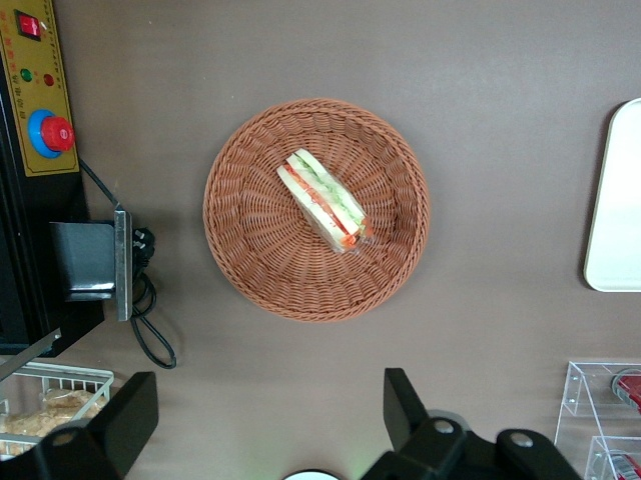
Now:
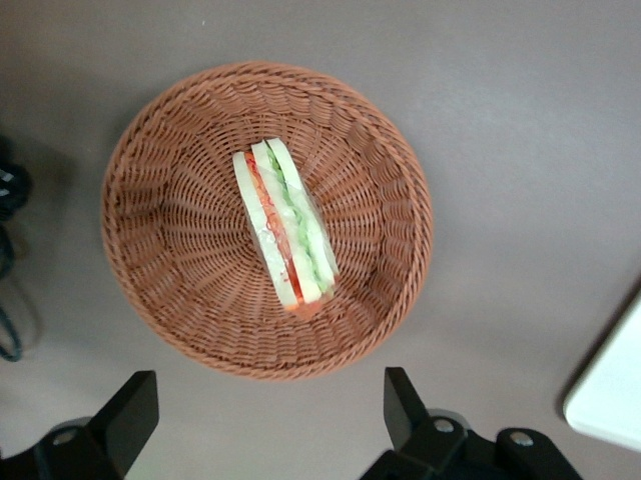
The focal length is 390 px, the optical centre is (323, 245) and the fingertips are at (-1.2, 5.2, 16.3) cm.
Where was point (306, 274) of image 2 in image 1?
[345, 218]
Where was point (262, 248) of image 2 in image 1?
[313, 213]
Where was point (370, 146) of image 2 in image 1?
[361, 132]
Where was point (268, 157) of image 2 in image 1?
[299, 161]
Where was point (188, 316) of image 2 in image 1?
[280, 291]
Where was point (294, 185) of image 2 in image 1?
[321, 171]
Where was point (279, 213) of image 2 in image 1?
[317, 191]
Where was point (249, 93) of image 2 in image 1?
[275, 127]
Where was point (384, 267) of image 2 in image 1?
[401, 211]
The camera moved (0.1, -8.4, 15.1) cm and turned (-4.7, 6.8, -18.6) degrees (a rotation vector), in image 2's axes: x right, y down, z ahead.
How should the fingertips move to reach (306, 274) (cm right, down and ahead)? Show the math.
Same point in image 1: (345, 218)
Lens distortion: small
With the camera's turn undone = (345, 218) rotated by (4.7, -6.8, 18.6) degrees = (312, 187)
Disparity in y = 187 - 274 = -87 px
Pixels from centre = 187 - 245 = -58 px
Depth = (focal length * move down - pixels from centre * move ahead) / disparity = (390 * (-8.4) - (-58) * 15.1) / (-87) = (-3276 - (-875.8)) / (-87) = -2400.2 / (-87) = 27.6 cm
Right of the camera = (x - centre x) * depth / focal length = (306 - 323) * 27.6 / 390 = -1.2 cm
Down from the camera = (y - centre y) * depth / focal length = (274 - 245) * 27.6 / 390 = 2.1 cm
Offset = (right, down, depth) - fingertips = (-1.2, 2.1, 27.6) - (-1.2, 5.2, 16.3) = (0.0, -3.1, 11.3) cm
Would closing now pinch that exact spot? no
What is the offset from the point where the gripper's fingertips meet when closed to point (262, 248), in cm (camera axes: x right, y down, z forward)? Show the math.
Same point in image 1: (313, 213)
Lens distortion: small
With the camera's turn undone = (313, 213) rotated by (4.7, -6.8, 18.6) degrees = (283, 172)
Disparity in y = 172 - 248 = -76 px
Pixels from centre = 172 - 245 = -73 px
Depth = (focal length * move down - pixels from centre * move ahead) / disparity = (390 * (-8.4) - (-73) * 15.1) / (-76) = (-3276 - (-1102.3)) / (-76) = -2173.7 / (-76) = 28.6 cm
Right of the camera = (x - centre x) * depth / focal length = (262 - 323) * 28.6 / 390 = -4.5 cm
Down from the camera = (y - centre y) * depth / focal length = (248 - 245) * 28.6 / 390 = 0.2 cm
Offset = (right, down, depth) - fingertips = (-4.5, 0.2, 28.6) - (-1.2, 5.2, 16.3) = (-3.3, -5.0, 12.3) cm
Would closing now pinch that exact spot? no
